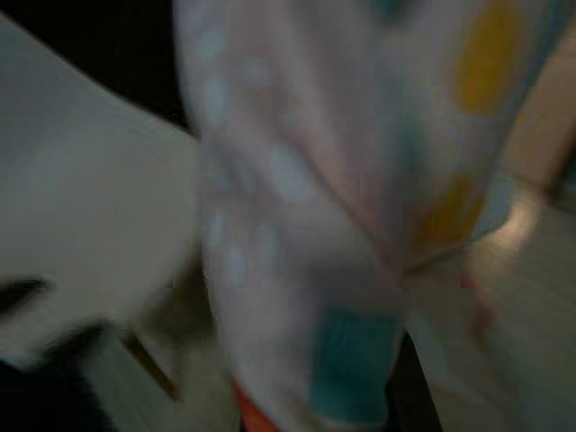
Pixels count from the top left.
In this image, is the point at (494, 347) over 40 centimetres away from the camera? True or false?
true
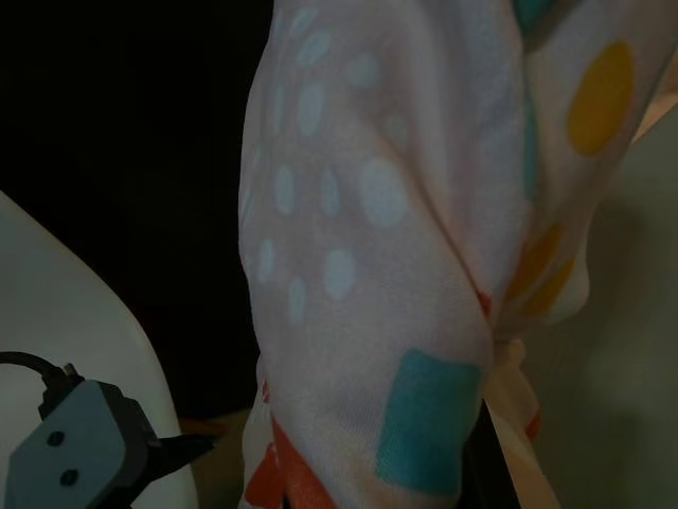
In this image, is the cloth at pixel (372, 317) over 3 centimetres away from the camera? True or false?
true
